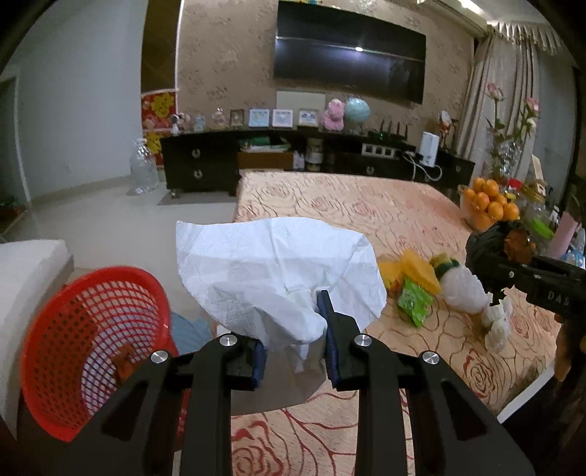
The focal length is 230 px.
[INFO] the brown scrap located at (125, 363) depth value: 18.9 centimeters
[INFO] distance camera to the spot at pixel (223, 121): 122.8 centimeters
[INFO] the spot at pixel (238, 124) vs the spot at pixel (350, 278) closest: the spot at pixel (350, 278)
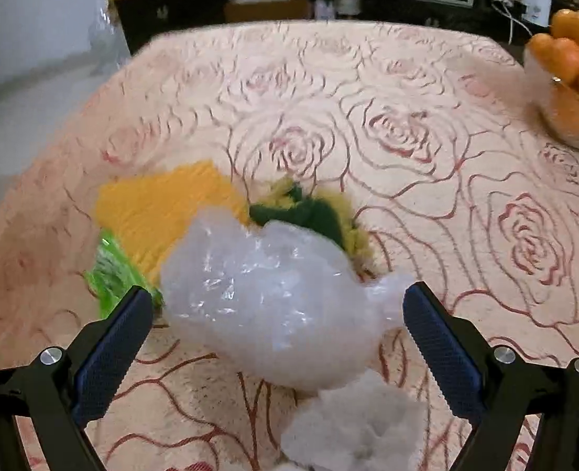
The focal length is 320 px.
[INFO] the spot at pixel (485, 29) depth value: 87.9 centimeters
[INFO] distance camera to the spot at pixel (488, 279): 16.6 centimeters
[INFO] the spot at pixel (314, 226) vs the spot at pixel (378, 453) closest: the spot at pixel (378, 453)
